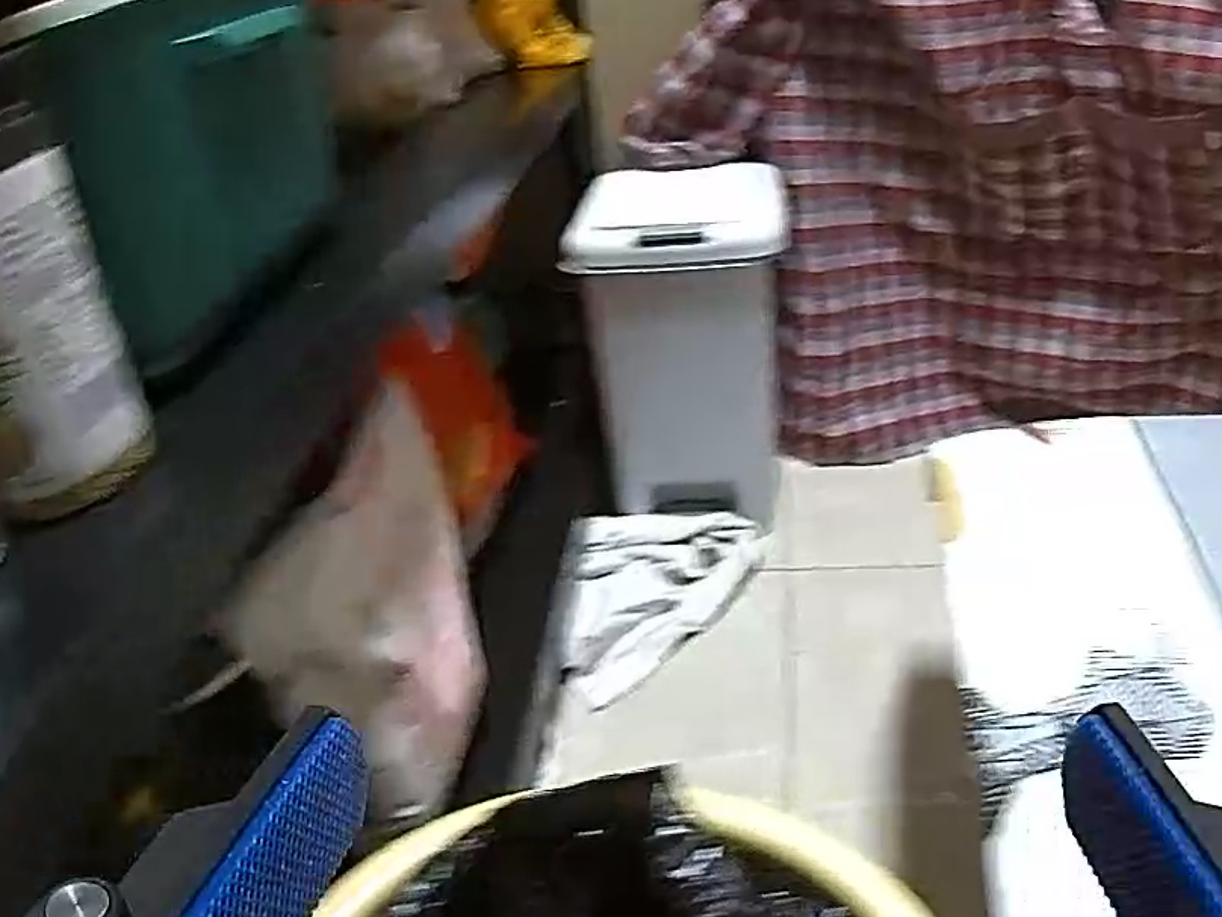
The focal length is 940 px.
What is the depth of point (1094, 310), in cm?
99.7
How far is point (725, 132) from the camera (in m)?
0.936
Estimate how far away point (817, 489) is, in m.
1.035
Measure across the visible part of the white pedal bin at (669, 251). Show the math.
Real span ≈ 16.8 cm
Opposite edges: (592, 336), (773, 344)
Span in the image = √((773 - 592)² + (344 - 336)²) = 181 px
